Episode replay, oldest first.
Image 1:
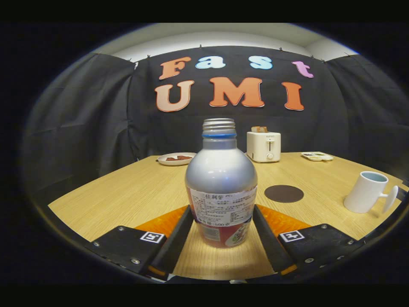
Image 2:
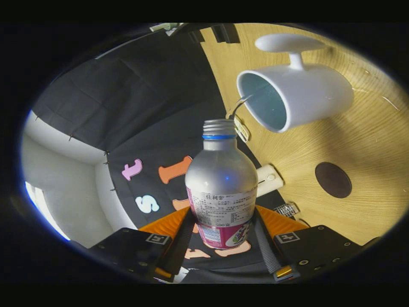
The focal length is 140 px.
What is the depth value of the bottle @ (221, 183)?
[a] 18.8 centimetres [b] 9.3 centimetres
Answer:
[b]
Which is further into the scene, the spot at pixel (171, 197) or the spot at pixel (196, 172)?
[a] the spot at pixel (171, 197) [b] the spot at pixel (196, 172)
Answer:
[a]
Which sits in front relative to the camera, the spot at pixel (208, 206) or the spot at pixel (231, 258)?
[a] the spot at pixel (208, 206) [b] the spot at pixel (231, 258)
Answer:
[a]
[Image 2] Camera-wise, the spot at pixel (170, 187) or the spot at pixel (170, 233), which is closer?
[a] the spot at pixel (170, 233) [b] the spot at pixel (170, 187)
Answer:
[a]
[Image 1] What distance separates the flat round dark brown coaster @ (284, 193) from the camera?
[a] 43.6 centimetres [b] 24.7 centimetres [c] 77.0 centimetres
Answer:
[b]
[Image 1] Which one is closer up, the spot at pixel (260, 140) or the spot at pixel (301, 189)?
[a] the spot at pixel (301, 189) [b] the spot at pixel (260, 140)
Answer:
[a]
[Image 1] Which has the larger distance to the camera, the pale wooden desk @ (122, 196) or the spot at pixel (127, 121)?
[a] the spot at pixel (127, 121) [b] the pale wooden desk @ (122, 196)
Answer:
[a]
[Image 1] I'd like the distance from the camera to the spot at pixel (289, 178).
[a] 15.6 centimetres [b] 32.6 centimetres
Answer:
[b]
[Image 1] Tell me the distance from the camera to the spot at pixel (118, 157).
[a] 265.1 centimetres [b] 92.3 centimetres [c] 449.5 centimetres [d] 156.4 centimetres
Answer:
[b]
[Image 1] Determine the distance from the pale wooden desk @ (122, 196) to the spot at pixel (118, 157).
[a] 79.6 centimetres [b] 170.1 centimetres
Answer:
[a]
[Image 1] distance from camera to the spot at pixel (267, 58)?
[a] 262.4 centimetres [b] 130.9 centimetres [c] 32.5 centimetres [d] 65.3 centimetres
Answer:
[d]
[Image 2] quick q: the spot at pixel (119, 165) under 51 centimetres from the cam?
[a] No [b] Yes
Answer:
[a]
